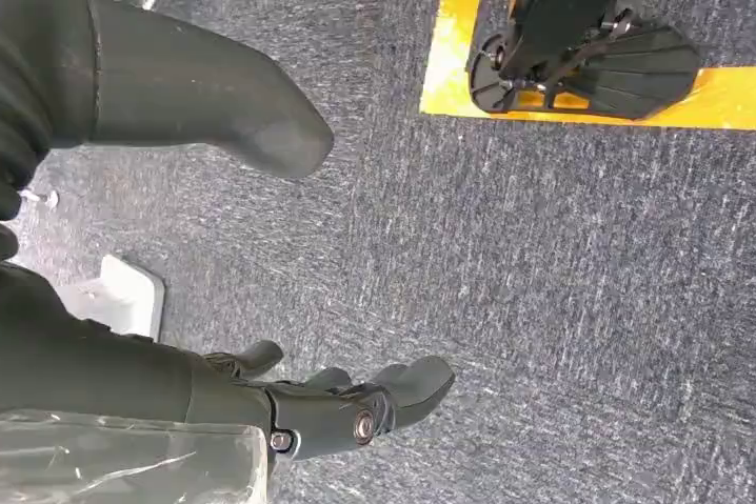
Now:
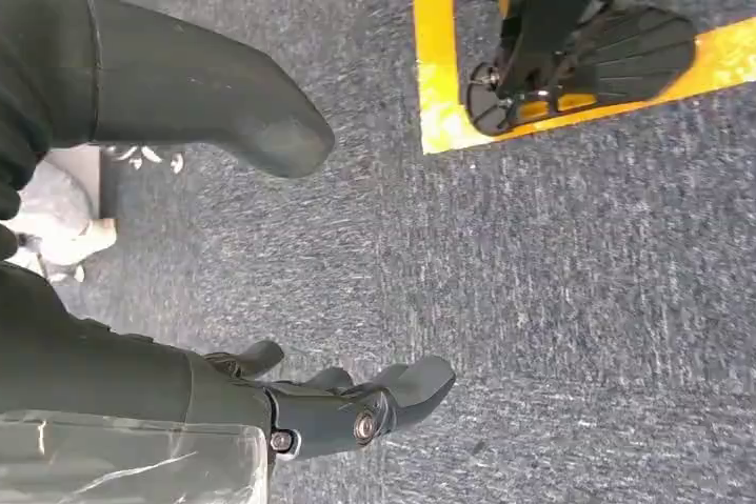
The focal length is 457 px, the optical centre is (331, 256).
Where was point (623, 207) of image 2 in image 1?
[580, 215]
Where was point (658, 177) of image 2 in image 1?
[619, 196]
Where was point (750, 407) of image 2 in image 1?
[620, 409]
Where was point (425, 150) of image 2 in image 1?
[421, 108]
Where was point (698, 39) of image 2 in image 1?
[700, 73]
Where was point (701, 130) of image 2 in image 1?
[670, 163]
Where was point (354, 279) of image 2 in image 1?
[325, 214]
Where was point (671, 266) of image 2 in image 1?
[601, 279]
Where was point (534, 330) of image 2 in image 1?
[471, 303]
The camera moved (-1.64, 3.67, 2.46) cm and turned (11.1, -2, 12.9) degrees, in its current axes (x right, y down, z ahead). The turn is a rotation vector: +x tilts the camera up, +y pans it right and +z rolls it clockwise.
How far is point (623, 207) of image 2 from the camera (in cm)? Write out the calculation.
Match in image 1: (580, 215)
Lens distortion: small
Without the rotation = (580, 215) rotated by (-11.1, 2, -12.9) degrees = (593, 246)
Shift in y = 246 - 207 = 39 px
Pixels from centre = 246 - 256 = -10 px
Depth = (focal length × move down - pixels from centre × move ahead) / shift = (457 × 3.67 - (-10) × 2.46) / 39 = (1677.19 - (-24.6)) / 39 = 1701.79 / 39 = 43.6 cm
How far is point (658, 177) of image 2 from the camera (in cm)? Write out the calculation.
Match in image 1: (619, 196)
Lens distortion: small
Without the rotation = (619, 196) rotated by (-11.1, 2, -12.9) degrees = (625, 219)
Shift in y = 219 - 177 = 42 px
Pixels from centre = 219 - 256 = -37 px
Depth = (focal length × move down - pixels from centre × move ahead) / shift = (457 × 3.67 - (-37) × 2.46) / 42 = (1677.19 - (-91.02)) / 42 = 1768.21 / 42 = 42.1 cm
